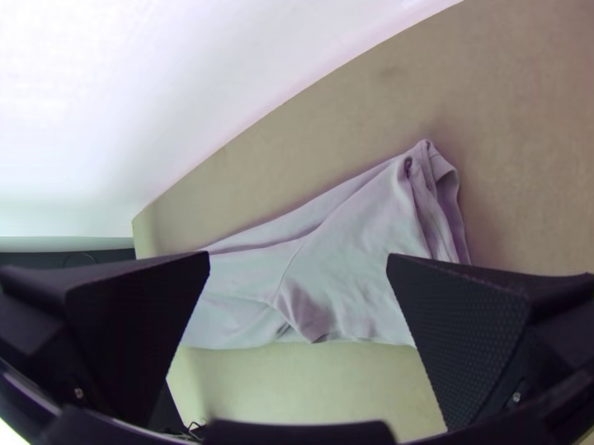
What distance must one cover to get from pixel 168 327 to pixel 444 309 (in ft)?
0.27

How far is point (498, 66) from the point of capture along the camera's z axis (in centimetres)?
17.3

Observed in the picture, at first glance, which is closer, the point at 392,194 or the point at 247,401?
the point at 392,194

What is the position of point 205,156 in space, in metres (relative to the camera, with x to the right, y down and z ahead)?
(-0.168, -0.118, 0.493)

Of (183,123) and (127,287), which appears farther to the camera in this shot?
(183,123)

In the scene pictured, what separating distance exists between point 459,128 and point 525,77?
8.2 cm

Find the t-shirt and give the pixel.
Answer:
[342,272]

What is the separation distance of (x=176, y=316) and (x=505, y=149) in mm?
251

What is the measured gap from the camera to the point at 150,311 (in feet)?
0.23

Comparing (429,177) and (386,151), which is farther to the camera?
(386,151)

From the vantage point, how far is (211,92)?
0.33m

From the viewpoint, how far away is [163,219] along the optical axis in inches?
24.67

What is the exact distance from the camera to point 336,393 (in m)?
0.32

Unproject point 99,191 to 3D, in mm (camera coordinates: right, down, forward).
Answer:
(-473, -59, 557)

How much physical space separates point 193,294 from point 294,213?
245mm

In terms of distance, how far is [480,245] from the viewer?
0.680 feet

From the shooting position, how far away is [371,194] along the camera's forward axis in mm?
250

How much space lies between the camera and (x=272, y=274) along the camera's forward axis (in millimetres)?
360
